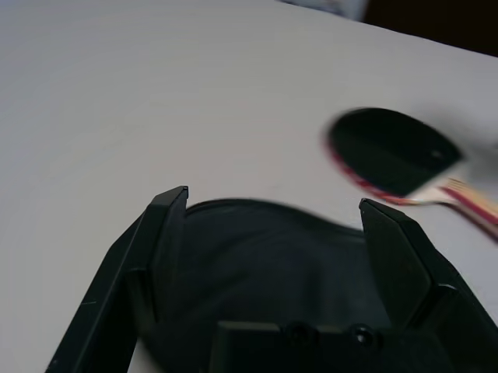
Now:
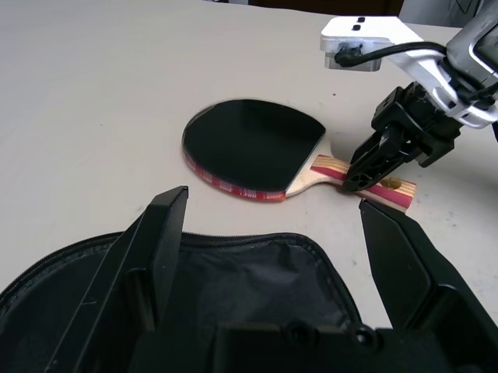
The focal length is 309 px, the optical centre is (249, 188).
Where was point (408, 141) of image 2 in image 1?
out of view
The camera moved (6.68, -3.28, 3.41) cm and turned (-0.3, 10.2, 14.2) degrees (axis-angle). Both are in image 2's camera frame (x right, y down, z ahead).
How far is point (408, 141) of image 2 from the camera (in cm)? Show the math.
Match in image 1: out of view, so can't triangulate
Estimated depth ≈ 25.9 cm
